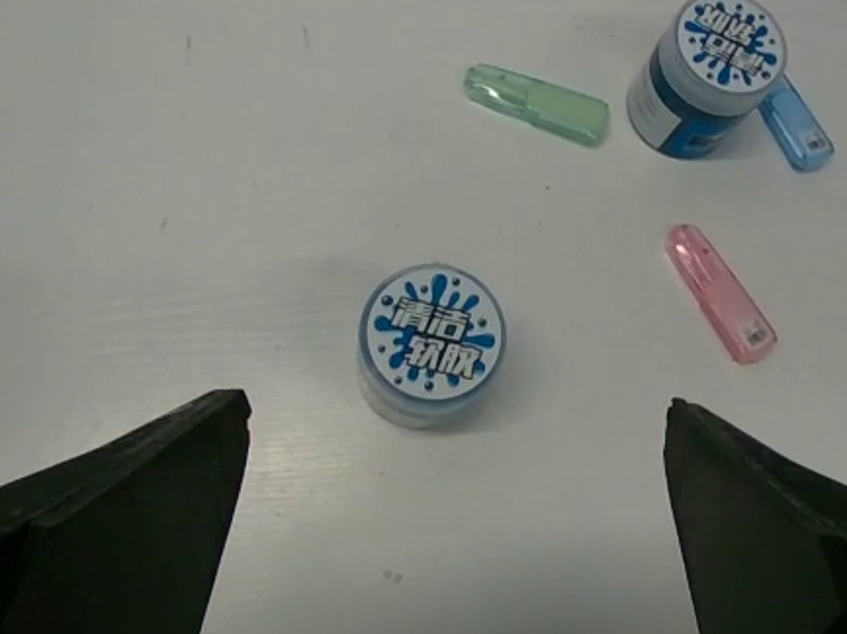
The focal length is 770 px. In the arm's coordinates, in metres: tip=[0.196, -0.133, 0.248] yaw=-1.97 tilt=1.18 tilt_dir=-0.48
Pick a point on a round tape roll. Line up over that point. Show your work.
Round tape roll: pixel (429, 339)
Spot straight below the gripper: (376, 498)
Error right in the picture ≈ 0.015 m
Error up in the picture ≈ 0.062 m
Picture right, in the arm's axes = (cos(yaw), sin(yaw)) = (cos(-1.97), sin(-1.97)) = (-0.389, -0.921)
Picture up, in the arm's axes = (-sin(yaw), cos(yaw)) = (0.921, -0.389)
Move = error right × picture right + error up × picture up = 0.015 × (-0.389, -0.921) + 0.062 × (0.921, -0.389) = (0.051, -0.038) m
Goal = tip + move = (0.196, -0.133) + (0.051, -0.038) = (0.247, -0.171) m
Distance to move = √(0.051² + (-0.038)²) = 0.064 m
Lined up before the move (within 0.02 m)? 0.064 ≥ 0.02, so no
